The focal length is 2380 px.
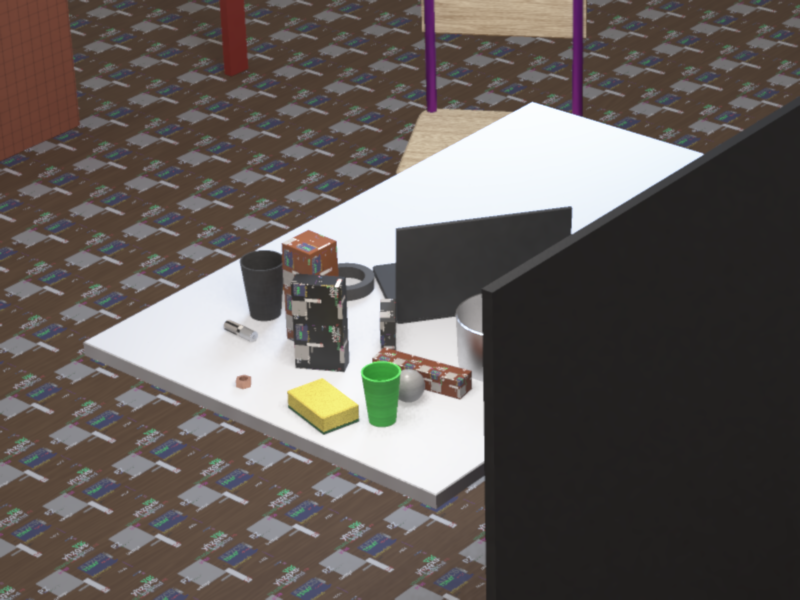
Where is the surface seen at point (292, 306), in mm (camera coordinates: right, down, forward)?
(-186, 11, 4120)

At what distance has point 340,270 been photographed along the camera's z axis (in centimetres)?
446.4

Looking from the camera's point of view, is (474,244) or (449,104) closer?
(474,244)

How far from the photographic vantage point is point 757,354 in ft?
13.95

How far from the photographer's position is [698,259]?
3985 mm

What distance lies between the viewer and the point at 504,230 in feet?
13.90

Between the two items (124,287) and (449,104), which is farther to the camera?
(449,104)

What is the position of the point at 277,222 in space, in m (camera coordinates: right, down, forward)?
(-0.344, -0.218, 6.679)

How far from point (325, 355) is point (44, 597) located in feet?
4.19

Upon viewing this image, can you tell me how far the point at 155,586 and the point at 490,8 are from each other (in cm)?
179.0

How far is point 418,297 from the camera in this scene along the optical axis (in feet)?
14.05

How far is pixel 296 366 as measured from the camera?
164.42 inches

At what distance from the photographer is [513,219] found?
422.9cm

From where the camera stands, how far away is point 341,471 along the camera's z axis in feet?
18.14

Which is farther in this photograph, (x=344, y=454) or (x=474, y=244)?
(x=474, y=244)

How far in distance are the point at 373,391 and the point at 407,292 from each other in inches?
14.13

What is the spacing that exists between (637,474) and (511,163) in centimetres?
104.8
